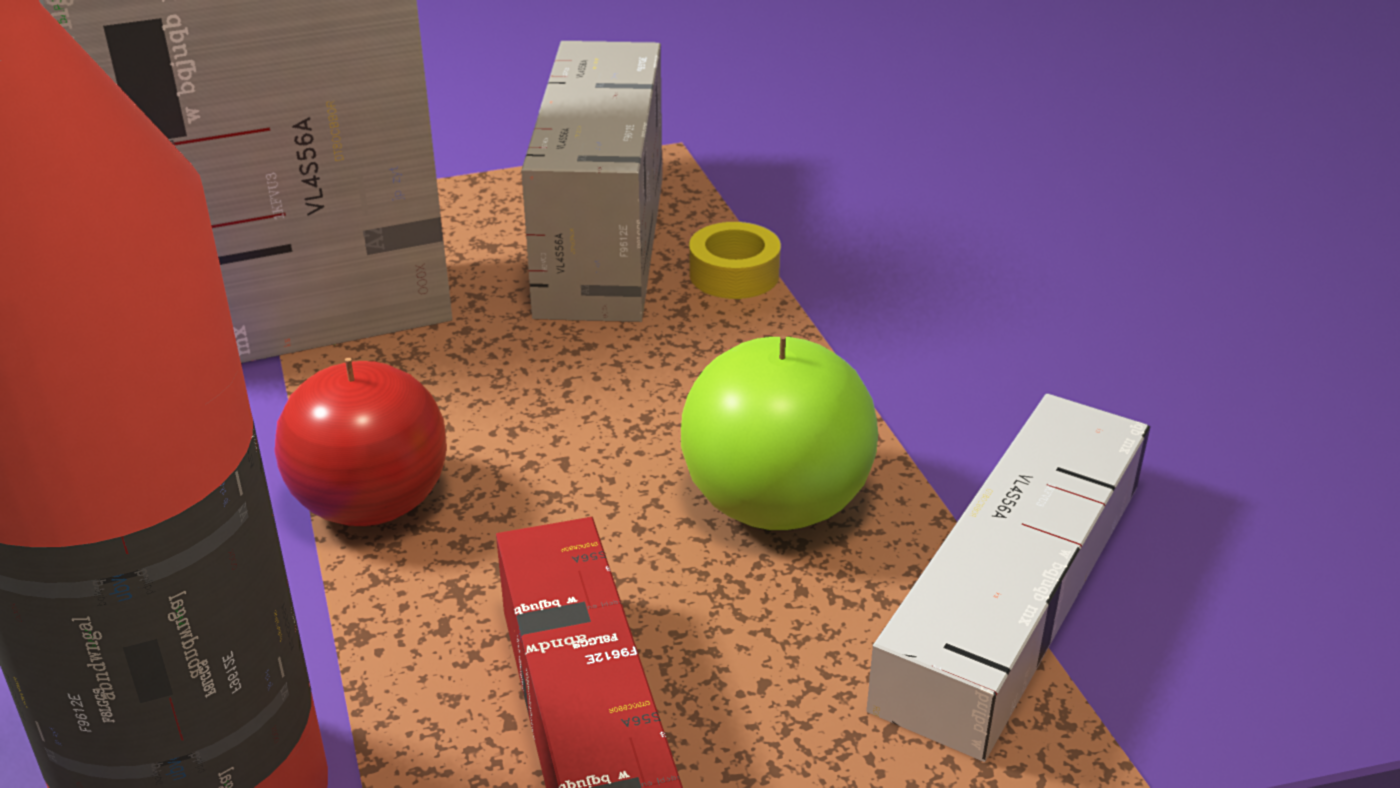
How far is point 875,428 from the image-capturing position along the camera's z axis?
2.026 feet

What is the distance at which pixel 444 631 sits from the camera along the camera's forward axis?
588 mm

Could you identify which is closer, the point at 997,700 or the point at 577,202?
the point at 997,700

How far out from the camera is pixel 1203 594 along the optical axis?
0.61 meters

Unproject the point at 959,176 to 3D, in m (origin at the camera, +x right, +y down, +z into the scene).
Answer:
(0.157, -0.131, 0.903)

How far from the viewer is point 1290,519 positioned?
647 mm

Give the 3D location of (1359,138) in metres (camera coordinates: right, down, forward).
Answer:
(0.417, -0.162, 0.946)

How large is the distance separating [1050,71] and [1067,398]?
388 millimetres

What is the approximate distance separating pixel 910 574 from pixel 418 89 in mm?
315

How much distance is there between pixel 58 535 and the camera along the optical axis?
1.301ft

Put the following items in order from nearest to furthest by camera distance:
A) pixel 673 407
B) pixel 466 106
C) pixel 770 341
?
pixel 770 341, pixel 673 407, pixel 466 106

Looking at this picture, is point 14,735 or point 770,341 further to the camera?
point 770,341

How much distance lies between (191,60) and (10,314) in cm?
32.1

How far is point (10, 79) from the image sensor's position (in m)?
0.35

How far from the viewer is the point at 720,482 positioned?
60.4cm

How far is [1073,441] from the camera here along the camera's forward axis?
62.9 cm

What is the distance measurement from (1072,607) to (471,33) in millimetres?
670

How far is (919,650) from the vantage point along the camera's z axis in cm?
53.1

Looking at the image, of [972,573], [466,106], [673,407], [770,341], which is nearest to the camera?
[972,573]

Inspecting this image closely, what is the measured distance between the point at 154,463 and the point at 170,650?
65 mm

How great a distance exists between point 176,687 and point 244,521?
0.05 metres

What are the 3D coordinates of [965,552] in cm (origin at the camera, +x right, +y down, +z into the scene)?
(10.2, 6.1, 57.3)
